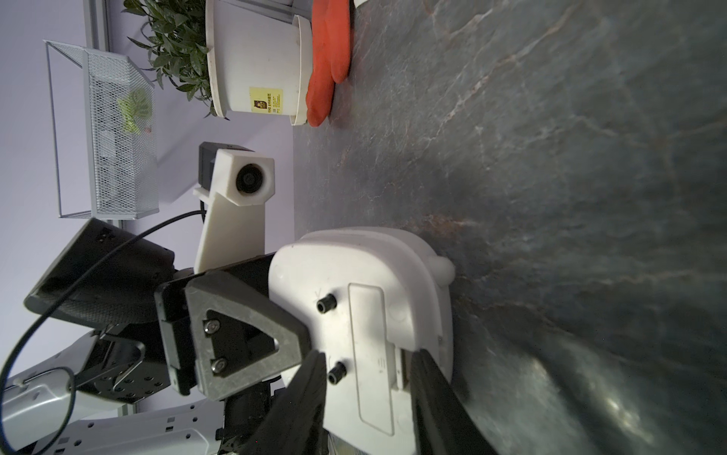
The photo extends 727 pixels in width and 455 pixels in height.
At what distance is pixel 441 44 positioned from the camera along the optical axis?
0.125 meters

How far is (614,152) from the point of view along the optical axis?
6.6 cm

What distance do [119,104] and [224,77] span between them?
257 mm

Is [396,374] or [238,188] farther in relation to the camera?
[238,188]

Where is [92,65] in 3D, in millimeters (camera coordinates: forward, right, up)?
(436, -468, 248)

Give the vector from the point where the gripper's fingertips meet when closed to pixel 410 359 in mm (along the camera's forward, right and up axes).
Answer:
(5, 17, 0)

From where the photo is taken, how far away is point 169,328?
0.483 feet

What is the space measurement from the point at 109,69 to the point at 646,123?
678 millimetres

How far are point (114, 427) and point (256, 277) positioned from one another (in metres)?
0.395

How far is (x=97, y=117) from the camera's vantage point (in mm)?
453

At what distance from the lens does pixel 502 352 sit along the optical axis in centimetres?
9.9

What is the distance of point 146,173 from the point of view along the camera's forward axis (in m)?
0.522

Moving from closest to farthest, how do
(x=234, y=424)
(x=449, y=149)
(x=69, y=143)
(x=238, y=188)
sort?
1. (x=449, y=149)
2. (x=238, y=188)
3. (x=234, y=424)
4. (x=69, y=143)

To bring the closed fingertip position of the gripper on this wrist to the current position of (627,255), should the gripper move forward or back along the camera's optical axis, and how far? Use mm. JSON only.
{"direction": "back", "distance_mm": 31}

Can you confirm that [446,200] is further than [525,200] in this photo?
Yes

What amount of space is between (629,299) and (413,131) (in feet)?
0.377

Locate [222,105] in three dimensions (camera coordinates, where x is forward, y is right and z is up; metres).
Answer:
(0.398, -0.224, 0.167)

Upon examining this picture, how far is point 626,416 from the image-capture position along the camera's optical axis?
6.6 cm

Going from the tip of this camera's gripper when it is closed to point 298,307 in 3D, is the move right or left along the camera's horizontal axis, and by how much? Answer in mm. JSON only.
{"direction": "left", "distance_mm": 34}

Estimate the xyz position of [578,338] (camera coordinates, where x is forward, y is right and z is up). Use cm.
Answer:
(7.5, 6.3, -3.2)

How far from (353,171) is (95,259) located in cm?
20.1

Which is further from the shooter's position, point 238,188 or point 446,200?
point 238,188

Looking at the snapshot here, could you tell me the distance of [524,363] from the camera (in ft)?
0.297

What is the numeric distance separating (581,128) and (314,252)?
105mm

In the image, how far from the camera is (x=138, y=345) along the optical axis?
19.7 cm

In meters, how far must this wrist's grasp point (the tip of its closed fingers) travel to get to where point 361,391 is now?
0.025

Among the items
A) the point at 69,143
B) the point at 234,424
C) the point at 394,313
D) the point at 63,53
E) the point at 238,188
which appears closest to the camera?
the point at 394,313
